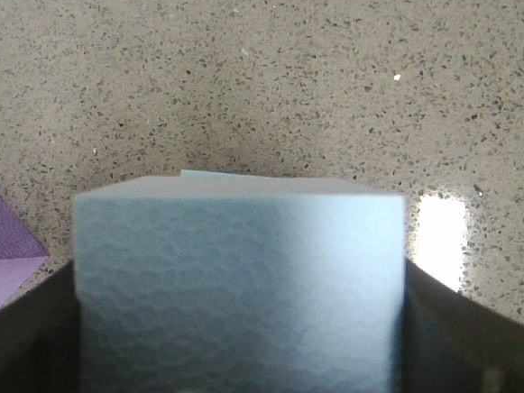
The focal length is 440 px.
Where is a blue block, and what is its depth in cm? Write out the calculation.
Position in the image: (220, 284)
Endpoints: (76, 283), (403, 283)
Span in pixels = 403 - 76 = 327 px
True span ~ 6.0 cm
Depth = focal length * true span / span in pixels = 440 * 6.0 / 327 = 8.1 cm
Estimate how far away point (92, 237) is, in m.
0.080
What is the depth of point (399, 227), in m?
0.082
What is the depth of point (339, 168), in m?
0.217
